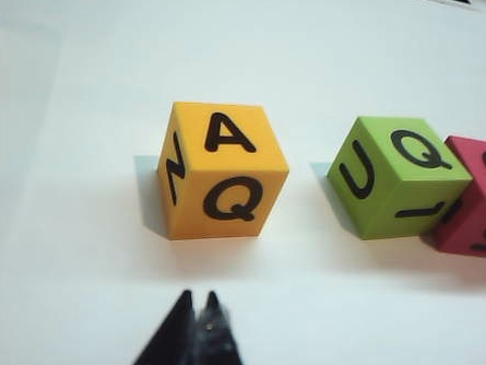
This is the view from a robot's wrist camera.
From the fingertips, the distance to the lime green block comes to 18.7cm.
